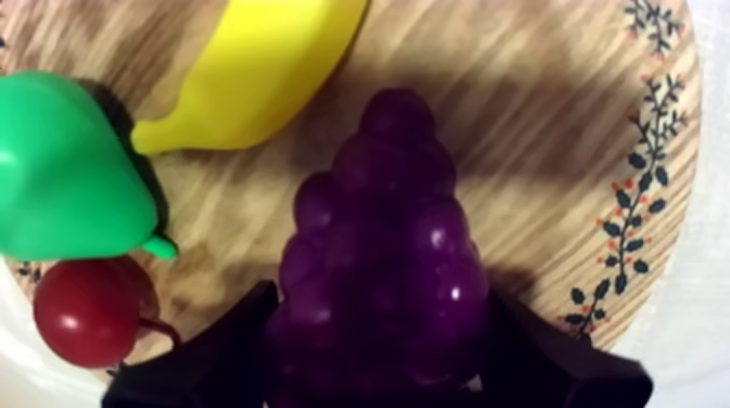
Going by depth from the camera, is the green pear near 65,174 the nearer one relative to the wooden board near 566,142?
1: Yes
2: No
1
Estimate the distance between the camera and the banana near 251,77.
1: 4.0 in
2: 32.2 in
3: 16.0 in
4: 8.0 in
1
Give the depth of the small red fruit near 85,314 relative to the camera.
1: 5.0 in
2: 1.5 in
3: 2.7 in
1
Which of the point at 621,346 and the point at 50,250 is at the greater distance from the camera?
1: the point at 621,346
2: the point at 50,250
1
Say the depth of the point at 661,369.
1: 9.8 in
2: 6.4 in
2
